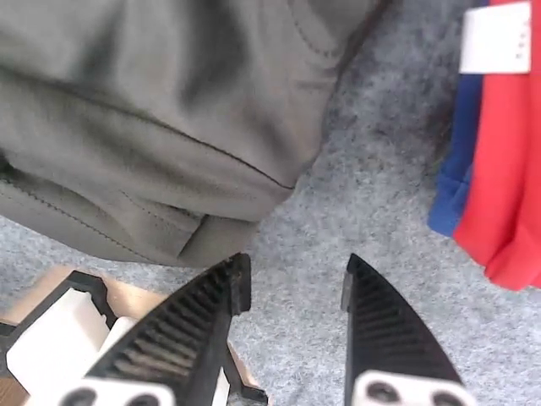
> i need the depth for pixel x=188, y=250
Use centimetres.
14.7 cm
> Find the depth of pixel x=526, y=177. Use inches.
3.6 in
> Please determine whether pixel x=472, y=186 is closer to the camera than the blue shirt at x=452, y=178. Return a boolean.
true
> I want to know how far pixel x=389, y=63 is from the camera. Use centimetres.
12.6 cm
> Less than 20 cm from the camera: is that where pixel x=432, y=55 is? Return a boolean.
true
